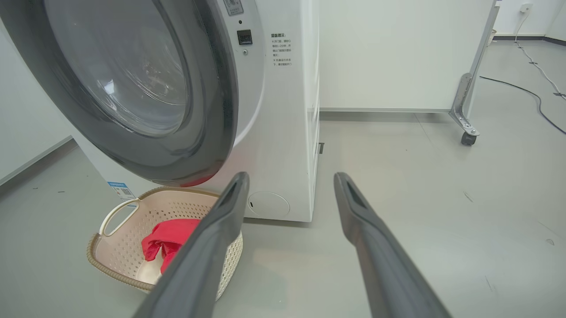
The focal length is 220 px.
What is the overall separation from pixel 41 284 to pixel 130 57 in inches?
23.48

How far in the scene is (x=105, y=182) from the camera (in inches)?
31.70

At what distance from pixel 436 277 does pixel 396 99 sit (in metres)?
0.694

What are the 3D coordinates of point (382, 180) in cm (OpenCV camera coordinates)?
(31.7, 6.9, 68.2)

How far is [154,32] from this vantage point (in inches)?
14.23

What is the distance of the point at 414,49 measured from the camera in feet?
2.538

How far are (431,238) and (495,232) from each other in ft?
0.524

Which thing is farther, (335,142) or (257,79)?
(335,142)

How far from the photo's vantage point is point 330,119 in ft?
3.423

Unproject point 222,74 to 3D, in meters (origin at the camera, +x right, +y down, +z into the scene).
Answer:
(-0.066, -0.094, 0.242)

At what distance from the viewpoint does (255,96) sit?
14.80 inches

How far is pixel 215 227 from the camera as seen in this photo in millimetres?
70

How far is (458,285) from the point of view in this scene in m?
0.418

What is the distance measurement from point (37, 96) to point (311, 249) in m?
1.229

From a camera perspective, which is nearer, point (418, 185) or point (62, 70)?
point (62, 70)

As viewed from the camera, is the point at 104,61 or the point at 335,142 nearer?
the point at 104,61

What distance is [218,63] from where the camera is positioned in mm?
237

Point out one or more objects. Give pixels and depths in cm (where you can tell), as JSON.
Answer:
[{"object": "caster", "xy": [466, 137], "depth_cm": 78.0}, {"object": "dark cable", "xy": [537, 94]}]
